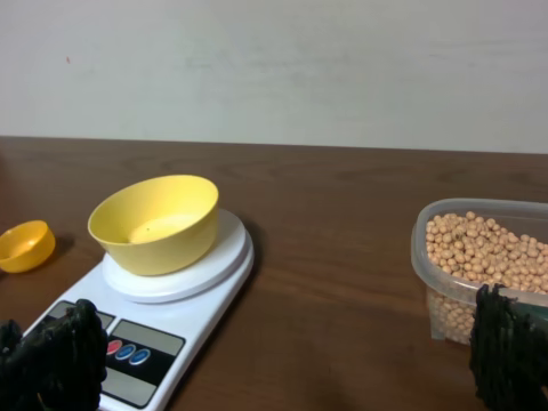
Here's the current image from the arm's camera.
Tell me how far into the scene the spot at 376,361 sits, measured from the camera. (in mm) ~272 millimetres
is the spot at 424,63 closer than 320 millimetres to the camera no
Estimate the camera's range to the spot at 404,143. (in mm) ~576 millimetres
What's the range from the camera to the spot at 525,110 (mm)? ~493 millimetres
